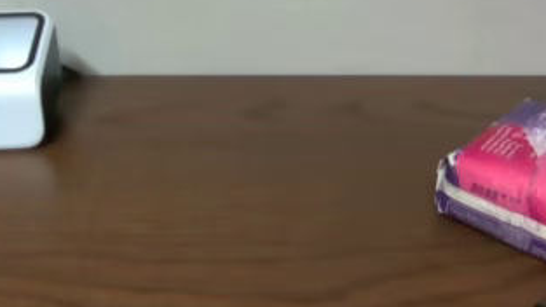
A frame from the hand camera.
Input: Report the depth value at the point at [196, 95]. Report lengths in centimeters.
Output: 57.0 cm.
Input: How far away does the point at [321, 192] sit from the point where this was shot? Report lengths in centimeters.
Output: 42.7 cm.
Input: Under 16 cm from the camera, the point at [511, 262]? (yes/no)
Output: No.
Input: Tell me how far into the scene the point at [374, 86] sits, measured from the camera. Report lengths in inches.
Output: 23.6 in.
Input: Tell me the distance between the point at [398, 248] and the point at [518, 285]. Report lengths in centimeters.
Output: 7.2 cm.
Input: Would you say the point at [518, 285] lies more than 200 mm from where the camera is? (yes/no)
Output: Yes.
